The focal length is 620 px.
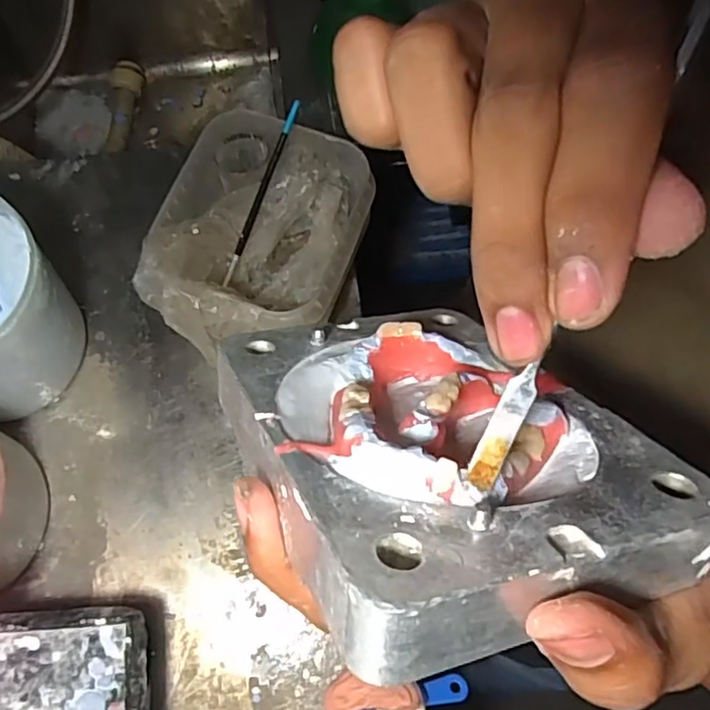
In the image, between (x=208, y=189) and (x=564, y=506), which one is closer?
(x=564, y=506)

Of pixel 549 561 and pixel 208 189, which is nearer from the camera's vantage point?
pixel 549 561

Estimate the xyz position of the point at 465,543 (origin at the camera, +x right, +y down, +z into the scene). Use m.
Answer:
(0.025, 0.045, 0.150)

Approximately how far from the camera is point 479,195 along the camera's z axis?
0.141m

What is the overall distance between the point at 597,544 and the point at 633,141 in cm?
9.1

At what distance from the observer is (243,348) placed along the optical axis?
0.230m

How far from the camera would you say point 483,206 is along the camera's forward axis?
5.53 inches

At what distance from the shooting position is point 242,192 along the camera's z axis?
51.6 cm

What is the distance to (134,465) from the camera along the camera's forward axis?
0.525 meters

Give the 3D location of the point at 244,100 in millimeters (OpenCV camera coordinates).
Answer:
(-183, -411, 980)

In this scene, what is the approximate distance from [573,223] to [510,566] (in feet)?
0.252

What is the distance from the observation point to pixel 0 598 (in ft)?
1.549

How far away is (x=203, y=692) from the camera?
0.472 metres

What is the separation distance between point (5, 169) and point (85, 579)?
0.408 meters

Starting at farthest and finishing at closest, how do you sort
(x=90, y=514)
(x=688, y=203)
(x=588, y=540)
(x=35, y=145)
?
(x=35, y=145), (x=90, y=514), (x=588, y=540), (x=688, y=203)

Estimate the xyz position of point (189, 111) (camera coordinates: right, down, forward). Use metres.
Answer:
(-0.276, -0.399, 0.988)

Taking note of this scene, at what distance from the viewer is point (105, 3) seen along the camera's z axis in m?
0.871

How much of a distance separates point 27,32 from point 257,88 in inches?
13.69

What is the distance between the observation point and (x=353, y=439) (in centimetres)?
17.3

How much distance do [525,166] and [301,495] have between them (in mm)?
94

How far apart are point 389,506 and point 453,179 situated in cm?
8.1

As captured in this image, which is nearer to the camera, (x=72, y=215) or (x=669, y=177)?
(x=669, y=177)

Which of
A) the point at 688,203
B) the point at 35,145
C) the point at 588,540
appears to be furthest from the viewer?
the point at 35,145
